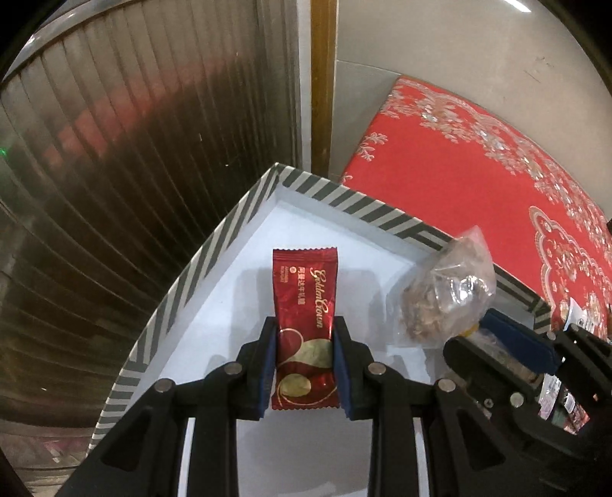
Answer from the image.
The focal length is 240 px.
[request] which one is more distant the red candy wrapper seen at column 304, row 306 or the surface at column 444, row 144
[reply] the surface at column 444, row 144
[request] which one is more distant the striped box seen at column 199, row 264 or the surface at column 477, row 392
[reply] the striped box seen at column 199, row 264
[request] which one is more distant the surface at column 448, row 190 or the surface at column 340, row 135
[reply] the surface at column 340, row 135
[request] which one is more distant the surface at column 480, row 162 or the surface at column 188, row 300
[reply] the surface at column 480, row 162
